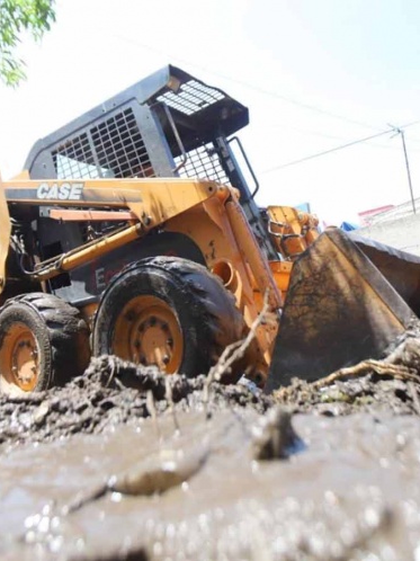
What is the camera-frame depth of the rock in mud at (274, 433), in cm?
146.9
